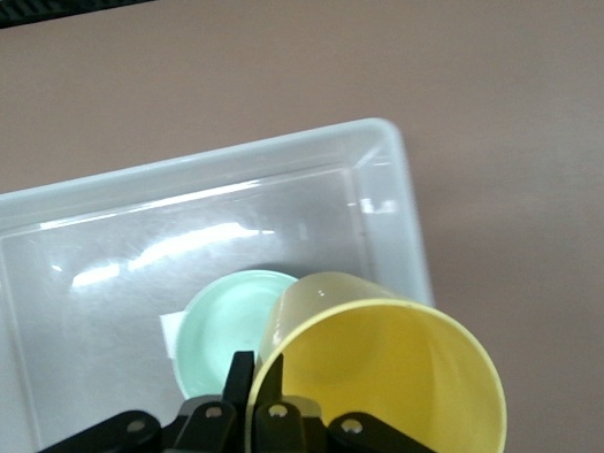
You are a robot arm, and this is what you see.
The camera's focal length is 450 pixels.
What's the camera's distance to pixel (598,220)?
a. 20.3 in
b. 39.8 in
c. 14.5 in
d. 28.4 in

c

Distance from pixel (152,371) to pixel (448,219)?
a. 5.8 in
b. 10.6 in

b

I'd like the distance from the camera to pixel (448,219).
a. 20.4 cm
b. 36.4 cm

b

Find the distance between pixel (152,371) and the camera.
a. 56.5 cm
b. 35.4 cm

b

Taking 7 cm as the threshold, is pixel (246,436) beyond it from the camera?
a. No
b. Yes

b

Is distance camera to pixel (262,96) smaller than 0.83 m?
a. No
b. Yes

b

